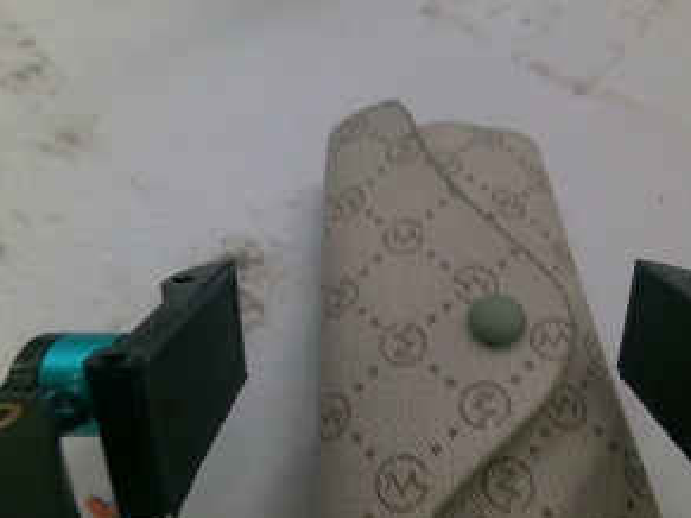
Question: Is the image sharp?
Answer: No, it looks somewhat soft and grainy.

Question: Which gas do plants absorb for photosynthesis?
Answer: Carbon dioxide

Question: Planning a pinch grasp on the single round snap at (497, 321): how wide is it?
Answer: 10 millimeters

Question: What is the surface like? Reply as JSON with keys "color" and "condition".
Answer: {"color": "white", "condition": "marked with brownish stains"}

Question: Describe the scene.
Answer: A beige case with a repeating pattern of circled letters and dotted lines lies on a stained white surface. Its curved flap has a round greenish button. Black gripper jaws are visible on either side, with a shiny teal part at the left.

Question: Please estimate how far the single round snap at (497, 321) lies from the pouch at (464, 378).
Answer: 12 millimeters

